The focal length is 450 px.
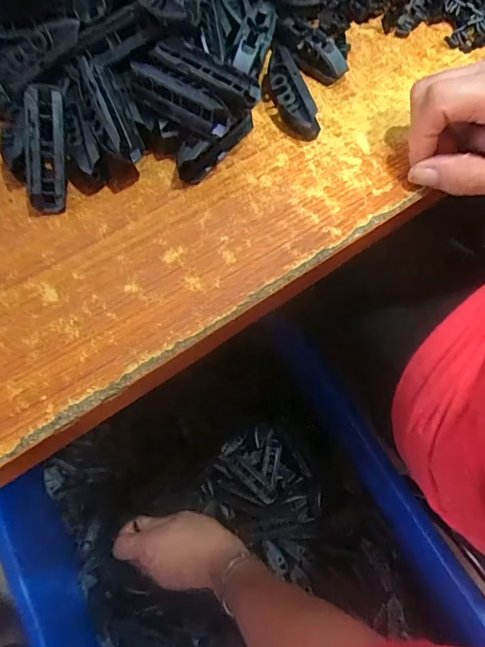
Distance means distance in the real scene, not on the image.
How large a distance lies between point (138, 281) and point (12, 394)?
0.298ft

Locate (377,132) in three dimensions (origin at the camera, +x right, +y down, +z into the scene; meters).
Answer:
(0.093, -0.132, 0.309)

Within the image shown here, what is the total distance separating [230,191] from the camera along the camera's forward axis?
0.288 metres

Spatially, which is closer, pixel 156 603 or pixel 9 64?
pixel 9 64

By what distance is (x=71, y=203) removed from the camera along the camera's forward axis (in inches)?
11.16

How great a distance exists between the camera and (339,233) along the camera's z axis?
0.901 ft

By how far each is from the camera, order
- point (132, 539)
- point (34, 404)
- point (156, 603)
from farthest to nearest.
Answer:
1. point (156, 603)
2. point (132, 539)
3. point (34, 404)

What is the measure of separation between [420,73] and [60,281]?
29.8 centimetres

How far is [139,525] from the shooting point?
0.498m

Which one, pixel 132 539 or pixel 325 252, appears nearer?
pixel 325 252

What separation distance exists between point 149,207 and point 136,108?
64 millimetres

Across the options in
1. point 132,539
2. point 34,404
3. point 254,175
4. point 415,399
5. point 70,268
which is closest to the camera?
point 34,404

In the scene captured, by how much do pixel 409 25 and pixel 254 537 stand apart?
539 mm

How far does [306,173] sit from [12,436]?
232mm

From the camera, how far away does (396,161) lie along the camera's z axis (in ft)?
0.974

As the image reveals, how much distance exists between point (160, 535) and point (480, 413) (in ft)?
1.085

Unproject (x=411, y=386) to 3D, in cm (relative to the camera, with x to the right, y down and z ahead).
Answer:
(13.7, 5.1, 36.3)

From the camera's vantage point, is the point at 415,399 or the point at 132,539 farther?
the point at 132,539

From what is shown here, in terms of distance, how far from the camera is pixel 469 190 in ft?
0.899

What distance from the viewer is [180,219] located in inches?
11.03

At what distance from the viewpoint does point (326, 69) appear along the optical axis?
1.043 ft

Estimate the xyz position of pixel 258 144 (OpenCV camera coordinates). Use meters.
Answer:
(0.011, -0.122, 0.304)

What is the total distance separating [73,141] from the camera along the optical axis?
0.923 ft
